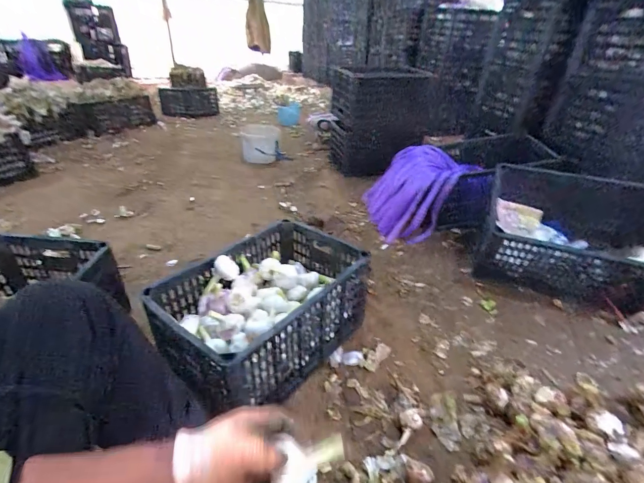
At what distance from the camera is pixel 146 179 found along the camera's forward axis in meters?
1.810

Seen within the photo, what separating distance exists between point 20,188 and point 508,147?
2.302m

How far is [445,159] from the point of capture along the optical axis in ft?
4.153

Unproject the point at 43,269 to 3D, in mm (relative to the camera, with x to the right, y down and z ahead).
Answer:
(-719, 72, 888)

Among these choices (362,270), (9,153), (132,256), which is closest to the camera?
(362,270)

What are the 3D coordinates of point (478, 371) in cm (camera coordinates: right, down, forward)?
(36.5, 30.3, 79.7)

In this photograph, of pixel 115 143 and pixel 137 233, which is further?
pixel 115 143

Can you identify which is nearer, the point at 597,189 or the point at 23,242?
the point at 23,242

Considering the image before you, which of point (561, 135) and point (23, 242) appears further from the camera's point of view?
point (561, 135)

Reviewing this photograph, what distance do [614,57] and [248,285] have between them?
1365 millimetres

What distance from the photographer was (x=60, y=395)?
2.832 feet

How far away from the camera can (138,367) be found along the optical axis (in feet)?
3.078

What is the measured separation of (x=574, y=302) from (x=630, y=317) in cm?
13.1

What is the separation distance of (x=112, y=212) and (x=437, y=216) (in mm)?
1317

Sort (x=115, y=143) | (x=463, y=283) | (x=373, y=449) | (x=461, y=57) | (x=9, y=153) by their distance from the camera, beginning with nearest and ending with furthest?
(x=373, y=449) → (x=463, y=283) → (x=9, y=153) → (x=461, y=57) → (x=115, y=143)

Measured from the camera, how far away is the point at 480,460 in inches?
24.00

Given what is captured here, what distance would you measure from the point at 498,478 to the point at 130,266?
113.6 centimetres

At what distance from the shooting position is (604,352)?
2.868 feet

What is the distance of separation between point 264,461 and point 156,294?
1.747 feet

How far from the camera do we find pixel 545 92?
4.438 feet

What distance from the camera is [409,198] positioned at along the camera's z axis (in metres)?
1.308

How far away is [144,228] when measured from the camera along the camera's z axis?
54.42 inches

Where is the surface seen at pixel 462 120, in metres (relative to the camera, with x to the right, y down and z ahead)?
(0.780, -0.674, 1.901)
